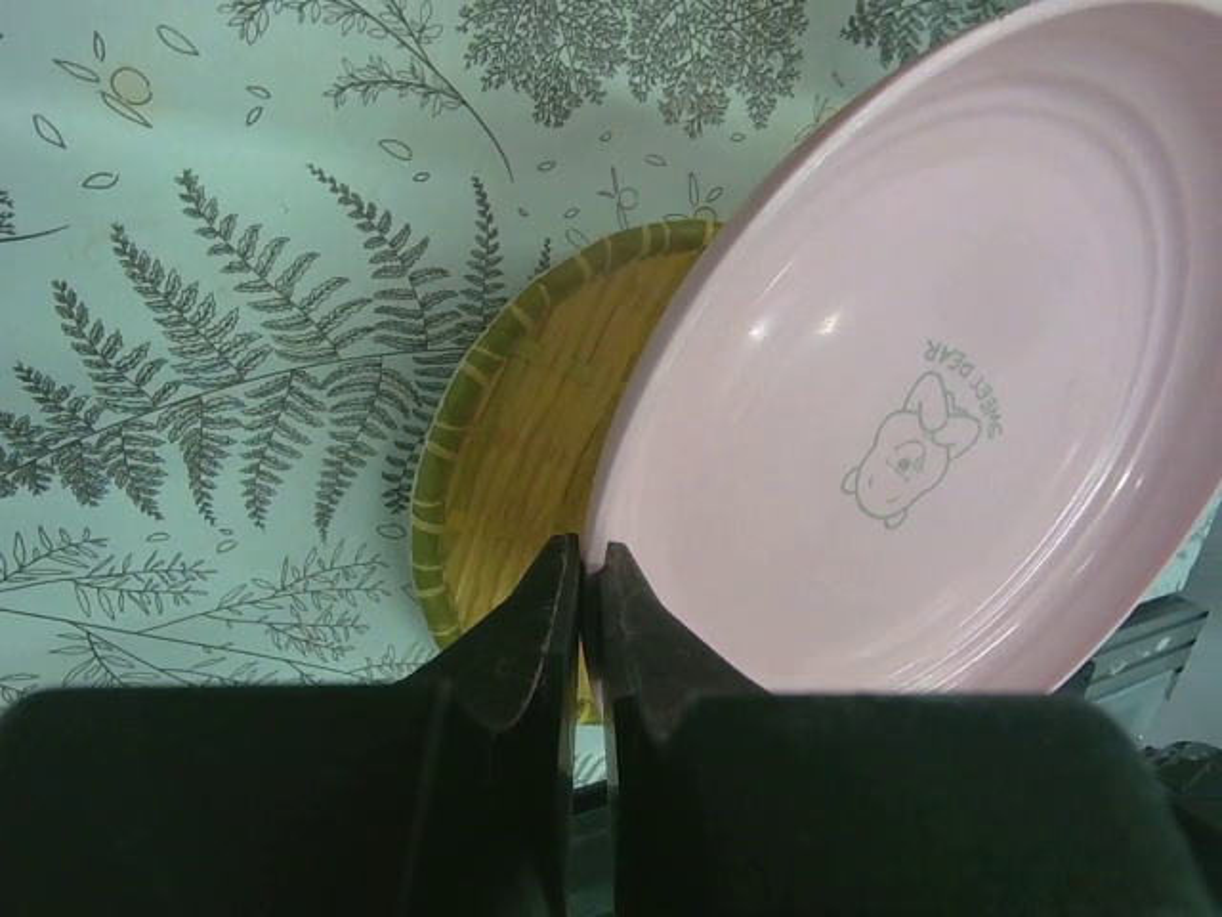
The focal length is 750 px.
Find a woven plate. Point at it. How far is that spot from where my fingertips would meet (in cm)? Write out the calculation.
Where the fingertips would meet: pixel (589, 556), depth ~ 14.9 cm
Woven plate: pixel (527, 405), depth ~ 22.1 cm
Ahead = object depth - fingertip depth = 22.1 - 14.9 = 7.2 cm
Right of the fingertips ~ -1.9 cm
Down from the fingertips ~ -3.6 cm
Distance = sqrt(ahead**2 + right**2 + down**2) = sqrt(7.2**2 + (-1.9)**2 + (-3.6)**2) = 8.3 cm
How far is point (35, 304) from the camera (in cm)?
16.5
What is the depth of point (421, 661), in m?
0.25
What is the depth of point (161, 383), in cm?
18.4
